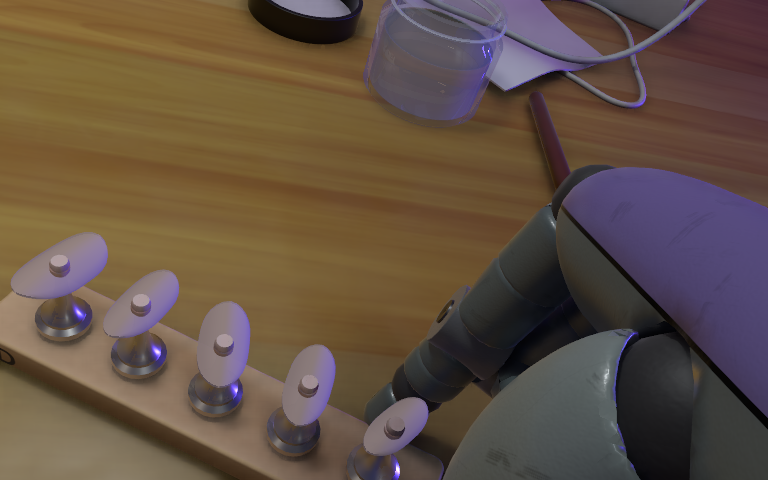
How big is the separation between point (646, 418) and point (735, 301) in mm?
16

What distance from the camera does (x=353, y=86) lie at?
0.304 metres

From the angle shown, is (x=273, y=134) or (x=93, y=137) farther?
(x=273, y=134)

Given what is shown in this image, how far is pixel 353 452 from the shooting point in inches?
6.65

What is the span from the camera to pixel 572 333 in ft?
0.481

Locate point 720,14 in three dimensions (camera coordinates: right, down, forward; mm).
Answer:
(240, -161, 495)

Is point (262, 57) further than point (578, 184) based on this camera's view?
Yes

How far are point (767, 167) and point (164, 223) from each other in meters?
0.298

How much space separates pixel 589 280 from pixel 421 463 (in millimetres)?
90

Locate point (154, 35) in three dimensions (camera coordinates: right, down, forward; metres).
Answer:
(-0.096, -0.086, 0.291)

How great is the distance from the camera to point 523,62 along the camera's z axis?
1.135ft

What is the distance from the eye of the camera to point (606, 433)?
0.078m

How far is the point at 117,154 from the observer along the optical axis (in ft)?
0.775

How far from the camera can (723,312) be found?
7.5 cm

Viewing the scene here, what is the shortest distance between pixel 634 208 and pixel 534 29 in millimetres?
314

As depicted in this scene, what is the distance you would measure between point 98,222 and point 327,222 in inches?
2.88

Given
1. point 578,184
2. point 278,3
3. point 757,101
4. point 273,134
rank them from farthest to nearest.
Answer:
1. point 757,101
2. point 278,3
3. point 273,134
4. point 578,184

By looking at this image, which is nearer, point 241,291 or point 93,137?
point 241,291

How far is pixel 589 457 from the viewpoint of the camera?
78 mm

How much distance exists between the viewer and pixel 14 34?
0.874 feet

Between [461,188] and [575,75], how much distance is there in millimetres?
129

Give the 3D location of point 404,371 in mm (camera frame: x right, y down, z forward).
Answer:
(5, 32, 167)

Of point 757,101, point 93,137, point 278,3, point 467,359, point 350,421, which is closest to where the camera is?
point 467,359
